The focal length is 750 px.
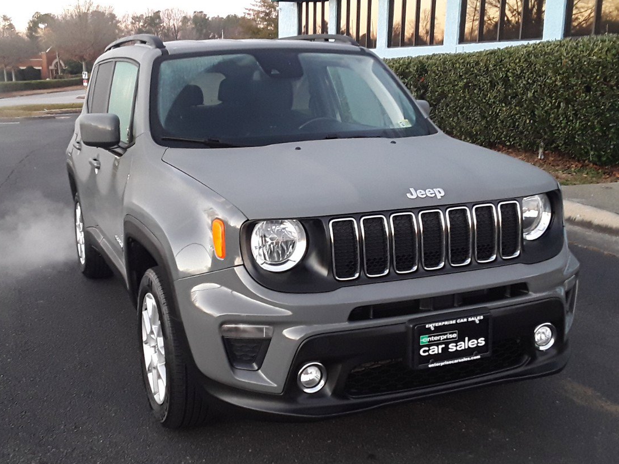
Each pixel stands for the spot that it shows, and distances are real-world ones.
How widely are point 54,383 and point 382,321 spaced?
6.98 ft

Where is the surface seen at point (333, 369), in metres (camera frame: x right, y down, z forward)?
(0.09, 0.54, 2.93)

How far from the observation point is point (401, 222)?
10.1ft

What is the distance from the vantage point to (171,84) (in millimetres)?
4239

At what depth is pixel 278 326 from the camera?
2.86m

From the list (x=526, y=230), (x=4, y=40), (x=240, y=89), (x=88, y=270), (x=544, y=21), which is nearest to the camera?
(x=526, y=230)

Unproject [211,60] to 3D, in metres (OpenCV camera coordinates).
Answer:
(-0.58, -1.02, 4.42)

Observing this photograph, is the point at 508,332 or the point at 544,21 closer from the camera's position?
the point at 508,332

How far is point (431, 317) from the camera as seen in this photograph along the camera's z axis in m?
2.98

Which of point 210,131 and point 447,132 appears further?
point 447,132

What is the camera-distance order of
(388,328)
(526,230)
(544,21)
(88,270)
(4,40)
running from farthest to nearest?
(4,40) > (544,21) > (88,270) > (526,230) > (388,328)

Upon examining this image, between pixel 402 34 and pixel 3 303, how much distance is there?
16005mm

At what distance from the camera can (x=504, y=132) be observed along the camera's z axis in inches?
477

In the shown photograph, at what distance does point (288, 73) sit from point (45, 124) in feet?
79.9

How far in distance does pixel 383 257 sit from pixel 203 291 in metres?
0.74

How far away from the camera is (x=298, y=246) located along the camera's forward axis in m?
2.97

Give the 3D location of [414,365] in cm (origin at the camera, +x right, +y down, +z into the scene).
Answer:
(41, 53, 296)

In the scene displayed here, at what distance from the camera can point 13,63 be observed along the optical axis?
2994 inches

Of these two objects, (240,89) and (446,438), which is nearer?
(446,438)

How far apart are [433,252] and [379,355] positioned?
0.51 meters

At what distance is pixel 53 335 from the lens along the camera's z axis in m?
4.82

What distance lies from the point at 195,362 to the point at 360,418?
40.6 inches

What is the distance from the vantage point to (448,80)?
13.4 meters
